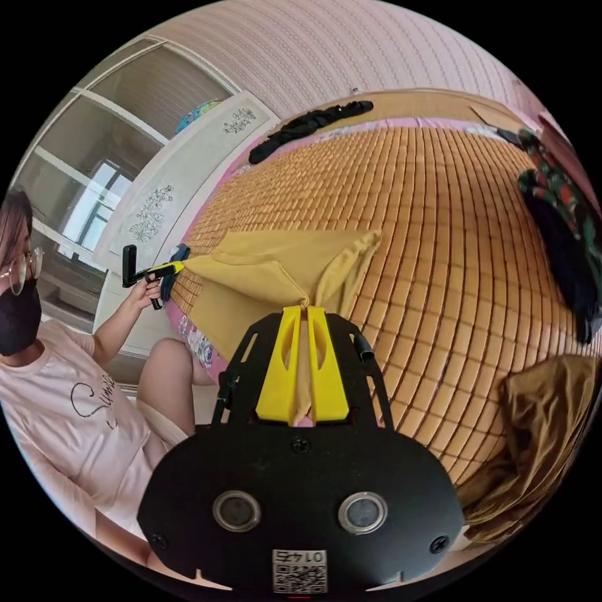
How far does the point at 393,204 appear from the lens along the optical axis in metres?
0.305

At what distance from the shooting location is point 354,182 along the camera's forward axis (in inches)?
15.22

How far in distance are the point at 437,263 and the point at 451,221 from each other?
10.3 centimetres

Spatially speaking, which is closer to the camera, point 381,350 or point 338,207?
point 381,350

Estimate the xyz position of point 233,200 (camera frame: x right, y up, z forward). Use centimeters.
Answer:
(-35.8, 55.7, 77.8)

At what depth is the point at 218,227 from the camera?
2.382ft

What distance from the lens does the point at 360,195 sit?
35.8 cm

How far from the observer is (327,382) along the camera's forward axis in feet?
0.230

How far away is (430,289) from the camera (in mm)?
224

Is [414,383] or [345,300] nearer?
[414,383]

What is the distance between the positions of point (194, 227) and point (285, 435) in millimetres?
1325

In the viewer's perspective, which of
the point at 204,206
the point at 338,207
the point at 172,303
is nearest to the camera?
the point at 338,207

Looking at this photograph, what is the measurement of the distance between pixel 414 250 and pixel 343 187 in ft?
0.908

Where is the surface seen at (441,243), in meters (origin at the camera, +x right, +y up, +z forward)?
(0.234, 0.108, 0.232)

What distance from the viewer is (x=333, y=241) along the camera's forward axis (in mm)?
339

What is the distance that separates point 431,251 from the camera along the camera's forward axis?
0.783 feet

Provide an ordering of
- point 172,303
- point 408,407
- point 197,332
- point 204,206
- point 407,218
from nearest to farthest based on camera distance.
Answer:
1. point 408,407
2. point 407,218
3. point 197,332
4. point 172,303
5. point 204,206

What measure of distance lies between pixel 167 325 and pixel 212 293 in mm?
1261

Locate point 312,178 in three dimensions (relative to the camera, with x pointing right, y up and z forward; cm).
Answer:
(3.3, 42.0, 48.5)

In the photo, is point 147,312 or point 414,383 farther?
point 147,312

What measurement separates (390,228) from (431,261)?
0.336 ft

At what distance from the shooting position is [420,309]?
224 millimetres

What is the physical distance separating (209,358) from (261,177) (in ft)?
2.727
